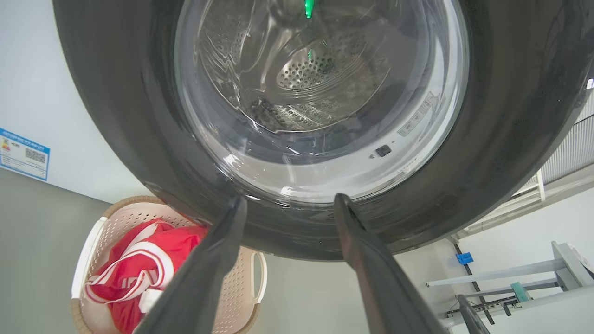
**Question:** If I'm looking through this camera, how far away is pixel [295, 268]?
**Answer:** 0.657 metres.

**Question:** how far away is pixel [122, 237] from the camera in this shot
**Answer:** 0.366 metres.

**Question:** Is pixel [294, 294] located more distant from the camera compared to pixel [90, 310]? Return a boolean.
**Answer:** True

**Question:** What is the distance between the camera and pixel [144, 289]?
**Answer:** 0.316 metres.

